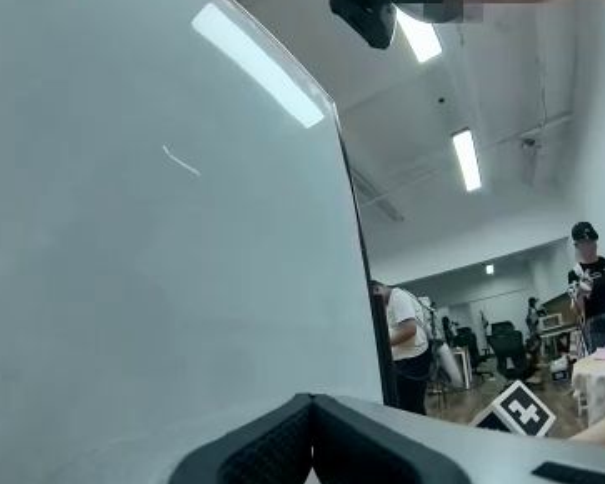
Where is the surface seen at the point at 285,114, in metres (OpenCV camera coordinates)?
(-0.028, -0.214, 0.403)

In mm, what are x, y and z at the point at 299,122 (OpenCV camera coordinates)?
(-7, -214, 434)

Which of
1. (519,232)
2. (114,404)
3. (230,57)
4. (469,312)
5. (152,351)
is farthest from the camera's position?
(469,312)

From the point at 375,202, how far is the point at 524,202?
252.3 centimetres

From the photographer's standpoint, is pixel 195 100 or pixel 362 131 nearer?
pixel 195 100

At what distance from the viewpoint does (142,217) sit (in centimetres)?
16.4

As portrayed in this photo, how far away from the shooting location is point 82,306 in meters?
0.115

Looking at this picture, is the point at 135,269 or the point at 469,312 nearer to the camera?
the point at 135,269

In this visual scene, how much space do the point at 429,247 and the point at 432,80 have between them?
9.726ft

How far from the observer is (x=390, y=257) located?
480.8 centimetres

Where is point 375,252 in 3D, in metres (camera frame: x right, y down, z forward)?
(1.494, 0.207, 4.994)

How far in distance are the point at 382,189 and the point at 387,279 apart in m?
1.873

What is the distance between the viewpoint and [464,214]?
396.0 centimetres

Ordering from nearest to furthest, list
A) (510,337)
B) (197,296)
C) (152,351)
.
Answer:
1. (152,351)
2. (197,296)
3. (510,337)

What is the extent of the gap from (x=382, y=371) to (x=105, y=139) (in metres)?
0.463

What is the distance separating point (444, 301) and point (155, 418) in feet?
17.446

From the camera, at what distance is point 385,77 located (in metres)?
2.221

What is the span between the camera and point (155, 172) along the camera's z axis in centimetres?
18.3

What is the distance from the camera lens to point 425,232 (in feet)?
14.452

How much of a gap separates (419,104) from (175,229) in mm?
3074

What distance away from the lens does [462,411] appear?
7.778ft

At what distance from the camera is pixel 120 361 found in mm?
120

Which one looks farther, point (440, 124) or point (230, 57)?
point (440, 124)
